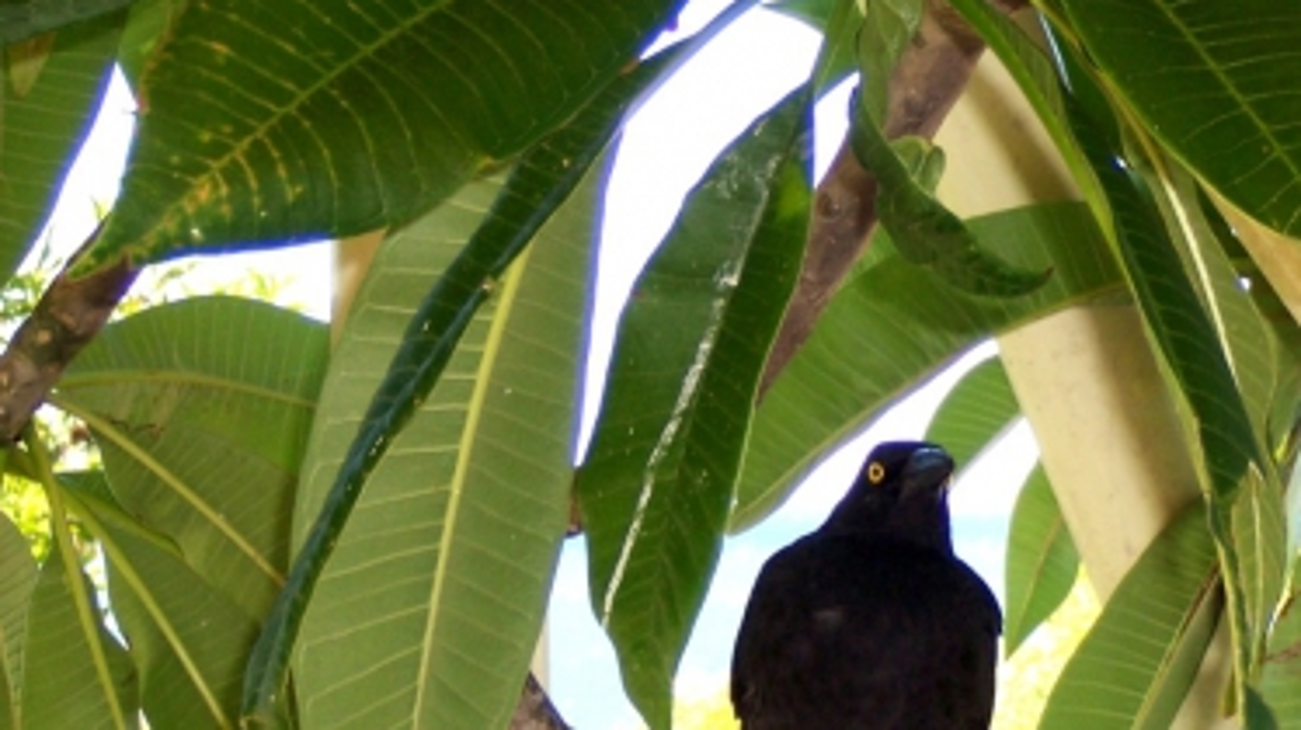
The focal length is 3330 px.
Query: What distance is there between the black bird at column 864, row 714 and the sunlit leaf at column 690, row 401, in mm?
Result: 936 millimetres
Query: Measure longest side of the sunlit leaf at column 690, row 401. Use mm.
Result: 281 millimetres
